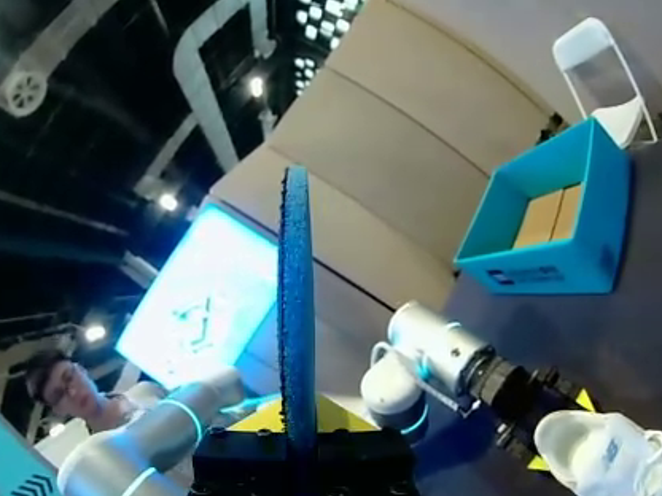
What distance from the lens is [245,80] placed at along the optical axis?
558.3 cm

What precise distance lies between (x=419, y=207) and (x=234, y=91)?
4.746 meters

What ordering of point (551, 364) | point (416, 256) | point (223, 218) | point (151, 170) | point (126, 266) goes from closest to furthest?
1. point (551, 364)
2. point (223, 218)
3. point (416, 256)
4. point (151, 170)
5. point (126, 266)

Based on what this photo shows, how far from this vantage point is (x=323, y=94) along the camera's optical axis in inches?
93.81

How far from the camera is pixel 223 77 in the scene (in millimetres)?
5114

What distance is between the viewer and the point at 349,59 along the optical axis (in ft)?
7.692

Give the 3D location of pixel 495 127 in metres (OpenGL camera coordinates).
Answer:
(1.364, 1.003, -2.408)

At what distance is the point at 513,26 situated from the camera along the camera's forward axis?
125.9 cm

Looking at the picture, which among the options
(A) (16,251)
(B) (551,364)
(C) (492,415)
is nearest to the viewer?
(B) (551,364)

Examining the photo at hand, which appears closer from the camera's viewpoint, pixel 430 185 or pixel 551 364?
pixel 551 364

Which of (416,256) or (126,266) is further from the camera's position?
(126,266)

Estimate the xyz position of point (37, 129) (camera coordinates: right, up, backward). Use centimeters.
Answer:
(-353.8, 157.5, -274.5)

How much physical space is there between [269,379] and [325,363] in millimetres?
402

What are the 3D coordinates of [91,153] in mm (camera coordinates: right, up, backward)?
(-3415, 1460, -3821)

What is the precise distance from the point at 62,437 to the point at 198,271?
231.1 centimetres

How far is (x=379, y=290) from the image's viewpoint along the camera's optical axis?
2.071m

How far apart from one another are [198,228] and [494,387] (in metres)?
1.752

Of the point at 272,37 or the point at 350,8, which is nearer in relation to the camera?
the point at 350,8

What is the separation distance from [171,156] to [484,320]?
585.8 centimetres

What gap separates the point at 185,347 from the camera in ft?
5.488

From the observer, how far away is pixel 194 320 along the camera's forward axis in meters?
1.713

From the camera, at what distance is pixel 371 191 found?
242.5 cm

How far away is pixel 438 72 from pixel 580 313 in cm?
245.9
